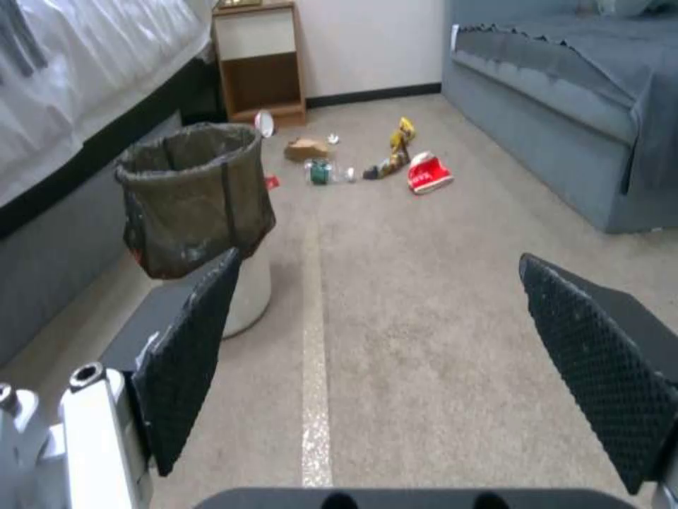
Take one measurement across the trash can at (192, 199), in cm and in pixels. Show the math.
Actual span ~ 22.2 cm
Opposite edges: (125, 211), (265, 187)
Span in the image = sqrt((265 - 125)**2 + (211 - 187)**2) = 142 px
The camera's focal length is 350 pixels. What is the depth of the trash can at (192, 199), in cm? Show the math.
Distance from the camera = focal length * actual span / span in the image = 350 * 22.2 / 142 = 54.7 cm
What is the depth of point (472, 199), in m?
0.95
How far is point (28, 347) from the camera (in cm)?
65.8
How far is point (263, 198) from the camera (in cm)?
61.8
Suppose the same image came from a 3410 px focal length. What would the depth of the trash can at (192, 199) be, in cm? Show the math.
Distance from the camera = focal length * actual span / span in the image = 3410 * 22.2 / 142 = 533.1 cm
